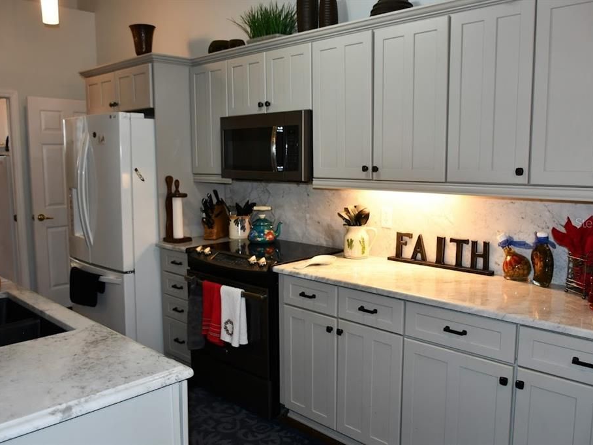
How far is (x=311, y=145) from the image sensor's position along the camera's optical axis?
3.14 m

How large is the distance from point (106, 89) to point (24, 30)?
1.45 meters

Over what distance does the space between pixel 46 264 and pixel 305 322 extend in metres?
3.32

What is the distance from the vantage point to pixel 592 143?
82.1 inches

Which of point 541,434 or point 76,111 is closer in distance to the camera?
point 541,434

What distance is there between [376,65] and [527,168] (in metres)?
0.93

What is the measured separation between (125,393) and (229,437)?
5.74 feet

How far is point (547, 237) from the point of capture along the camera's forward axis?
2462 millimetres

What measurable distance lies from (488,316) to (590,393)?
0.42 m

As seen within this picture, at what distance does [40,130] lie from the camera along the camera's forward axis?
5.01 meters

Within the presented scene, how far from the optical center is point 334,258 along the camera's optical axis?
10.1 feet

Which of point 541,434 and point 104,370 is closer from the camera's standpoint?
point 104,370

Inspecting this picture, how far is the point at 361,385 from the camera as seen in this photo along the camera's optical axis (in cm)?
261

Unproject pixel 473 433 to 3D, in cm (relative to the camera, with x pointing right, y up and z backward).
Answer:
(73, -86, -222)

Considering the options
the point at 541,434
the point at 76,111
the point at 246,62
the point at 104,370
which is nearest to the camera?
the point at 104,370

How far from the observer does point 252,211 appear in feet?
12.7

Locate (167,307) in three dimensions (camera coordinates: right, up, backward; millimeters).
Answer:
(-906, -600, -3836)

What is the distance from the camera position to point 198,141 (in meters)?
3.91

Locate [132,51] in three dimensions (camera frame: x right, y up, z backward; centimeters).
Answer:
(-151, 157, -500)

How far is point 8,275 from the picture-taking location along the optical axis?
581 cm

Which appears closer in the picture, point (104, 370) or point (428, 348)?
point (104, 370)

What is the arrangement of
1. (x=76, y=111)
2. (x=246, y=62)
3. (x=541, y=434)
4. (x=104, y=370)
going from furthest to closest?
(x=76, y=111)
(x=246, y=62)
(x=541, y=434)
(x=104, y=370)

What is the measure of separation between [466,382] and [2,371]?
5.54 ft
